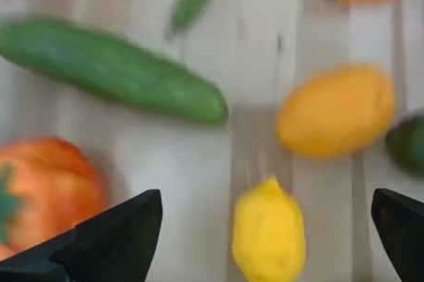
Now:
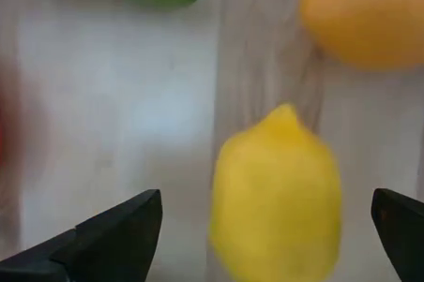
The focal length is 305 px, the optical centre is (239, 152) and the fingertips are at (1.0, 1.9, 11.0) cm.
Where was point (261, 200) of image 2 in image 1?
[260, 230]
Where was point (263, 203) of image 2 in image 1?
[262, 231]
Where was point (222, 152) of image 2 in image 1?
[238, 202]
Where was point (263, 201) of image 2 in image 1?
[261, 230]
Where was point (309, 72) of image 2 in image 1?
[283, 159]
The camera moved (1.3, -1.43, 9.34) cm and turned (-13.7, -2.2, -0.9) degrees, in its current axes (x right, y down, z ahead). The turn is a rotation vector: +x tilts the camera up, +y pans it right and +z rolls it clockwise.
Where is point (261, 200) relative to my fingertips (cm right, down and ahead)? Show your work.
Match in image 1: (260, 230)
Lens distortion: small
Corrected for the turn = (260, 230) rotated by (13.7, 2.2, 0.9) degrees = (270, 156)
Disparity in y = 156 - 200 = -44 px
Pixels from centre = 156 - 152 = 4 px
Depth = (focal length * move down - pixels from centre * move ahead) / disparity = (305 * (-1.43) - 4 * 9.34) / (-44) = (-436.15 - 37.36) / (-44) = -473.51 / (-44) = 10.8 cm
Right of the camera = (x - centre x) * depth / focal length = (261 - 239) * 10.8 / 305 = 0.8 cm
Down from the camera = (y - centre y) * depth / focal length = (200 - 152) * 10.8 / 305 = 1.7 cm
From the fingertips = (right, down, depth) - fingertips = (0.8, 1.7, 10.8) - (1.0, 1.9, 11.0) = (-0.2, -0.2, -0.2) cm
Between the fingers? yes
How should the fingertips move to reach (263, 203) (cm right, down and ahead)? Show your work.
Match in image 1: (262, 231)
Lens distortion: small
Corrected for the turn = (262, 231) rotated by (13.7, 2.2, 0.9) degrees = (272, 157)
Disparity in y = 157 - 203 = -46 px
Pixels from centre = 157 - 152 = 5 px
Depth = (focal length * move down - pixels from centre * move ahead) / disparity = (305 * (-1.43) - 5 * 9.34) / (-46) = (-436.15 - 46.7) / (-46) = -482.85 / (-46) = 10.5 cm
Right of the camera = (x - centre x) * depth / focal length = (263 - 239) * 10.5 / 305 = 0.8 cm
Down from the camera = (y - centre y) * depth / focal length = (203 - 152) * 10.5 / 305 = 1.8 cm
From the fingertips = (right, down, depth) - fingertips = (0.8, 1.8, 10.5) - (1.0, 1.9, 11.0) = (-0.2, -0.1, -0.5) cm
Between the fingers? yes
